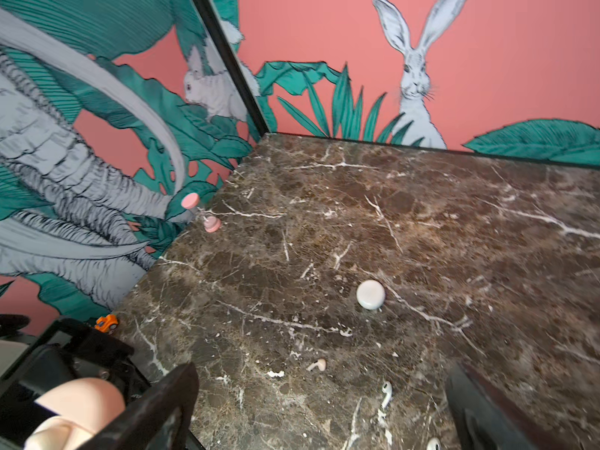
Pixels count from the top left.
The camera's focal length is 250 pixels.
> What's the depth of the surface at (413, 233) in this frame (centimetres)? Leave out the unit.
48.8
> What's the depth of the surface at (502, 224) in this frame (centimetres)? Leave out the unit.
43.5
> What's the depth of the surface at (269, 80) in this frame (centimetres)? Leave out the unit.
78.6
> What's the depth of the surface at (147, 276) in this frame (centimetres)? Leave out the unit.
68.7
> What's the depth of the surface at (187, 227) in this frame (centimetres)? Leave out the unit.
75.2
